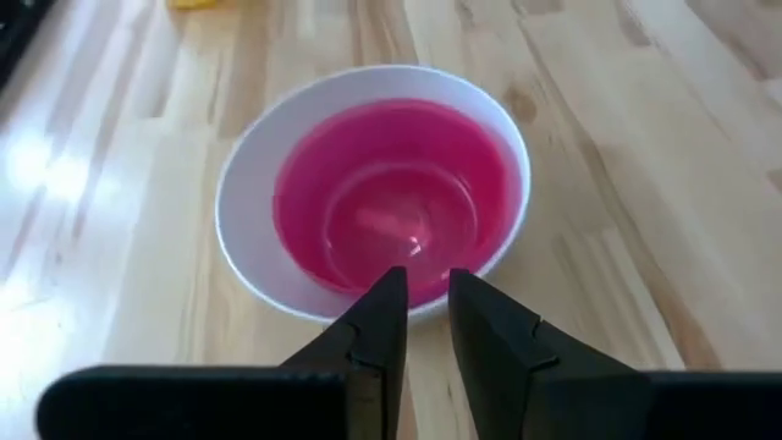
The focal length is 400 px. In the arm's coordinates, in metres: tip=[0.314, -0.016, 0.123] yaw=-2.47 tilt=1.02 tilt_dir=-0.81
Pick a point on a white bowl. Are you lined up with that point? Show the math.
White bowl: at (270, 274)
Going straight down, the gripper lands at: (448, 397)
Offset right in the image ≈ -0.077 m
Offset up in the image ≈ 0.045 m
Image right, in the arm's axes = (cos(yaw), sin(yaw)) = (cos(-2.47), sin(-2.47)) = (-0.783, -0.622)
Image up, in the arm's axes = (-sin(yaw), cos(yaw)) = (0.622, -0.783)
Move = offset right · image right + offset up · image up = -0.077 · (-0.783, -0.622) + 0.045 · (0.622, -0.783) = (0.088, 0.013) m
New position = tip + move = (0.314, -0.016) + (0.088, 0.013) = (0.402, -0.003) m
Distance to move = √(0.088² + 0.013²) = 0.089 m
Lined up (within 0.02 m)? 0.089 ≥ 0.02, so no
